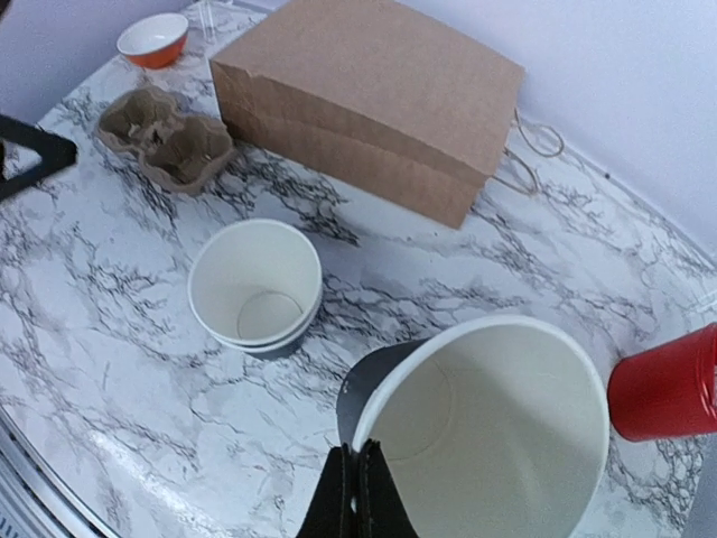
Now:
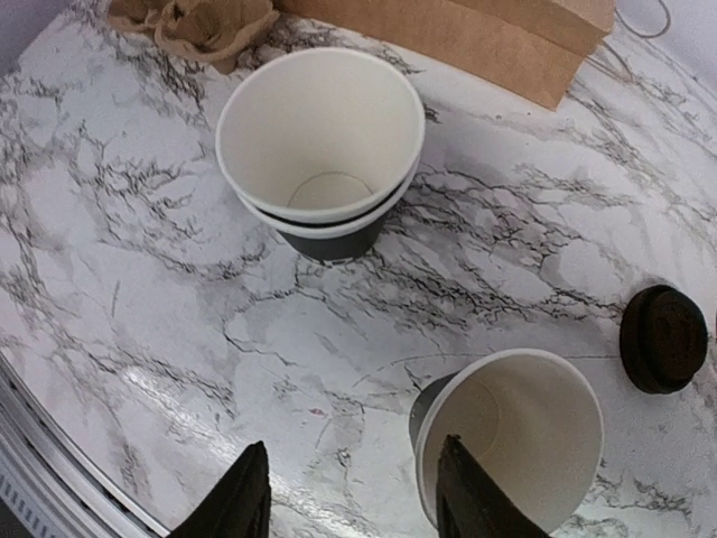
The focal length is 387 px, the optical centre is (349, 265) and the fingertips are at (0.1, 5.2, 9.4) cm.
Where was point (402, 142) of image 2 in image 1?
[308, 283]
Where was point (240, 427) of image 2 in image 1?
[202, 477]
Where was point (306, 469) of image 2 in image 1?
[251, 510]
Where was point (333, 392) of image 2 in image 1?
[271, 454]
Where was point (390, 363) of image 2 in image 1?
[313, 433]
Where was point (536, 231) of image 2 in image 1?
[432, 333]
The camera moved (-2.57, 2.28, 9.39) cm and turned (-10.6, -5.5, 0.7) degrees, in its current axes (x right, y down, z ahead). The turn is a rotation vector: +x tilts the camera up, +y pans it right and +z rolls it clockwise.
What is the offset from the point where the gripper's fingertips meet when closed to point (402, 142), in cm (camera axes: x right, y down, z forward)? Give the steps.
Same point in image 1: (308, 283)
Lens distortion: too large to triangulate
Depth by eye: about 17.3 cm
Right of the camera: about 2.5 cm
Down from the camera: about -5.7 cm
From the fingertips = (right, down, depth) - fingertips = (2.5, -5.7, 17.3) - (0.1, 5.2, 9.4) = (2.4, -10.9, 7.9) cm
Would closing now pinch that exact spot? no
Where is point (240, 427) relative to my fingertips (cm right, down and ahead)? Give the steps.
Same point in image 1: (202, 477)
Lens distortion: too large to triangulate
Depth by eye: about 23.9 cm
Right of the camera: about -7.4 cm
Down from the camera: about 10.9 cm
From the fingertips = (right, down, depth) - fingertips = (-7.4, 10.9, 23.9) - (0.1, 5.2, 9.4) = (-7.5, 5.7, 14.5) cm
Would closing now pinch that exact spot? no
